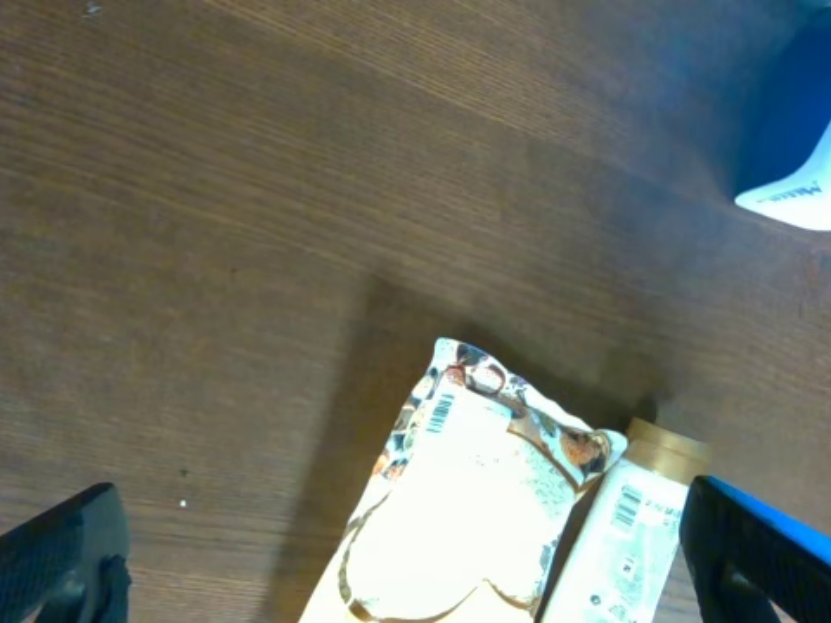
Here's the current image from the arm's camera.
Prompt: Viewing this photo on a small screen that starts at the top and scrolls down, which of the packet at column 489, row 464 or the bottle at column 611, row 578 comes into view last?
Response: the bottle

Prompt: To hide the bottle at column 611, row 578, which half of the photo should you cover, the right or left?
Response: right

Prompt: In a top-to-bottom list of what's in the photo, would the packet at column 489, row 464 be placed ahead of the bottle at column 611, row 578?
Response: yes

